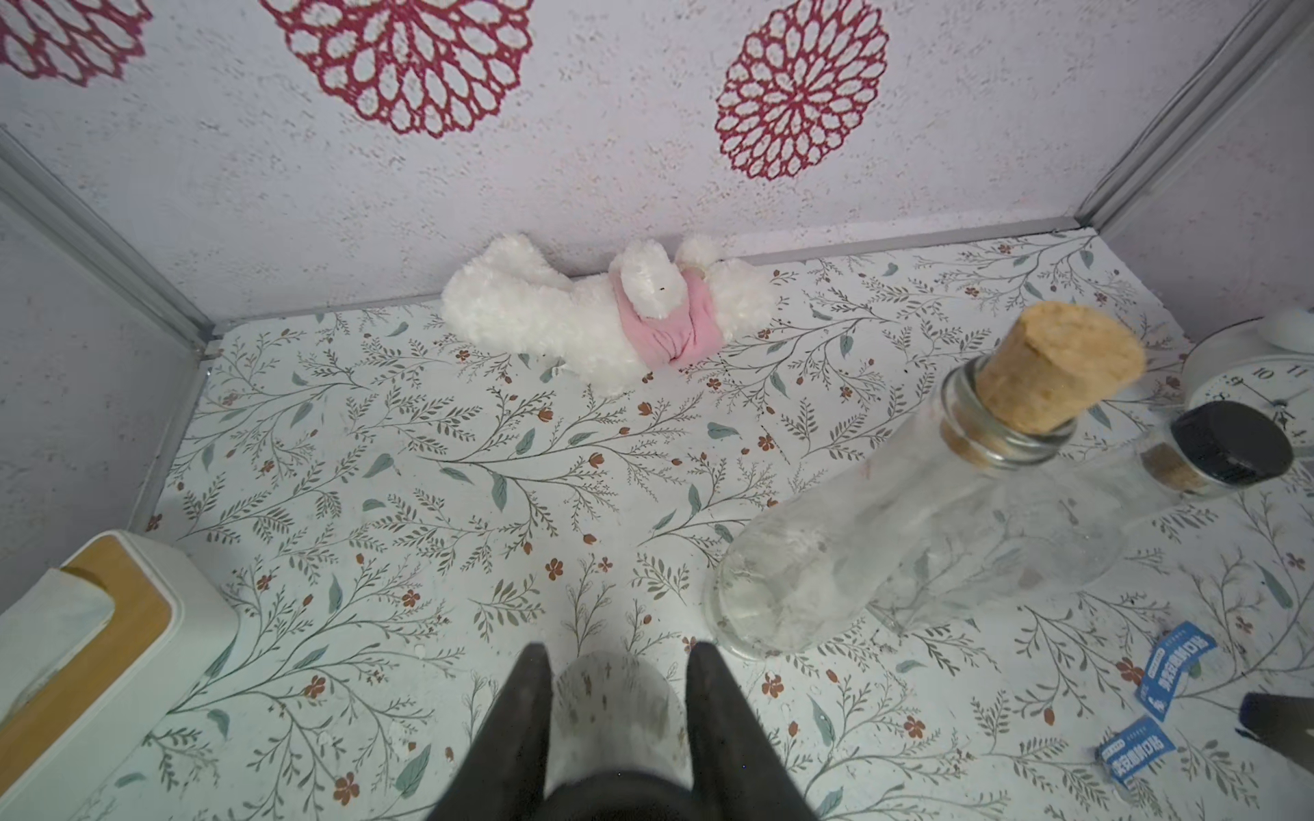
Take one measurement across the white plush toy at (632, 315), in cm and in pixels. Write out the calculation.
Actual size: about 30.2 cm
Endpoints: (441, 313), (770, 317)
Apparent size = sqrt((770 - 441)^2 + (317 - 313)^2) = 329 px
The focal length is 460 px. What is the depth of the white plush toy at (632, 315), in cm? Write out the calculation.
Distance = focal length * actual size / apparent size = 460 * 30.2 / 329 = 42.2 cm
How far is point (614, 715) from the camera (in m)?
0.344
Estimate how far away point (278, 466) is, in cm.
46.4
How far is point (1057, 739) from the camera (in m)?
0.336
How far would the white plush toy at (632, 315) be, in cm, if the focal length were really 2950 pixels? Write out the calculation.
Distance = focal length * actual size / apparent size = 2950 * 30.2 / 329 = 270.8 cm
